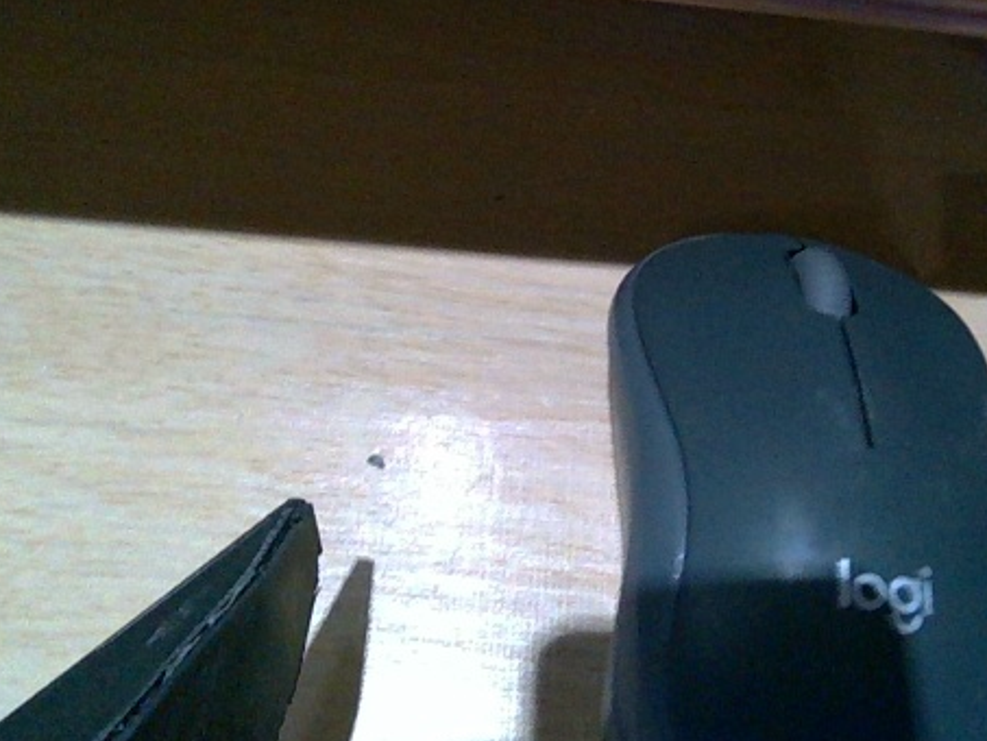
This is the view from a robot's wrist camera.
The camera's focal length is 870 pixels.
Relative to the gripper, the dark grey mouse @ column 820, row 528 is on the right.
